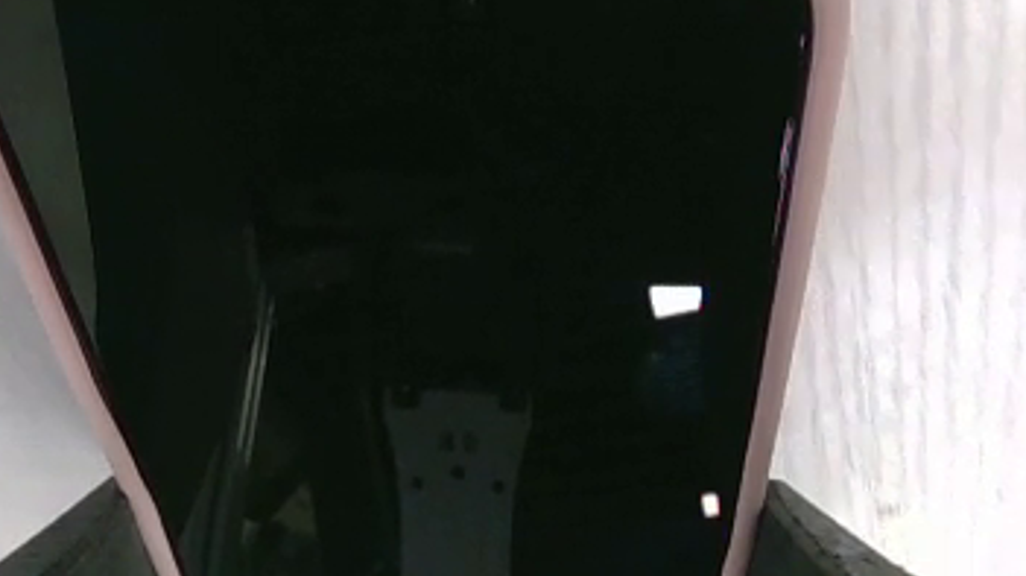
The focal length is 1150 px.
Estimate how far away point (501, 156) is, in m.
0.099
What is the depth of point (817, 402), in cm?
14.0
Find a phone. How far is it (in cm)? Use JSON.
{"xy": [401, 159], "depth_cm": 10.0}
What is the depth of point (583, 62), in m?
0.093
